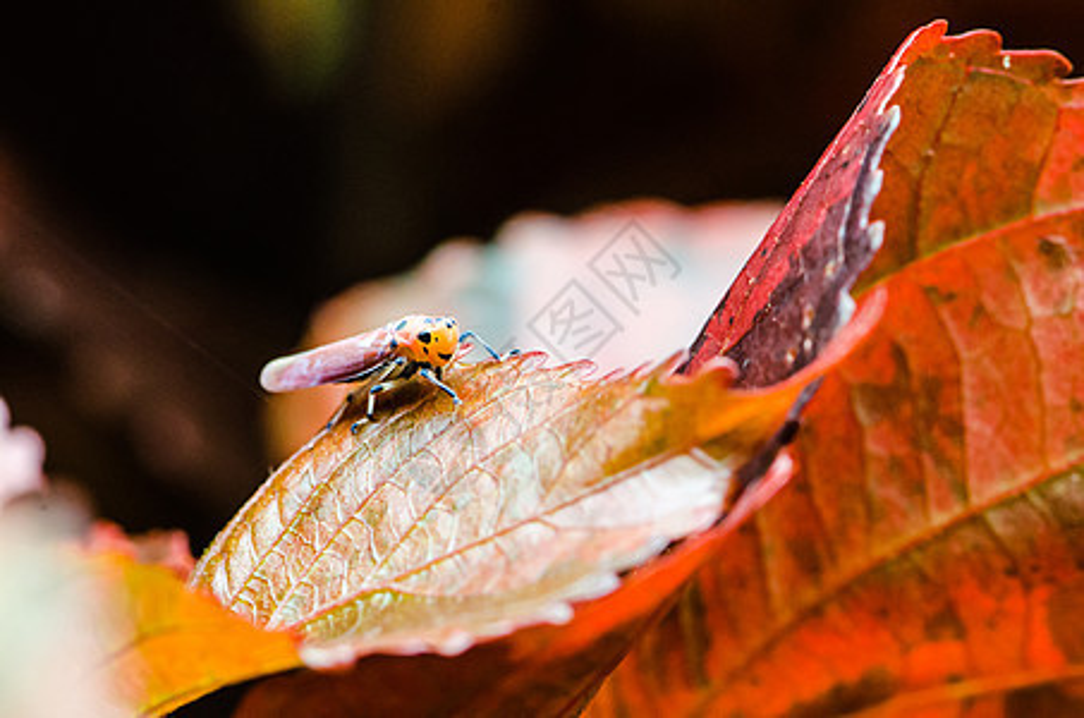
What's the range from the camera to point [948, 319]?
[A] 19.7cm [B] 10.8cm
[B]
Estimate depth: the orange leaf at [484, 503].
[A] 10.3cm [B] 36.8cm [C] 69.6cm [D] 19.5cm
[A]
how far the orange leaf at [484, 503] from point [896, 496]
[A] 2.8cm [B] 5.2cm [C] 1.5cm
[A]
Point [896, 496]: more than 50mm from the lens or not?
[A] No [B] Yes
[B]
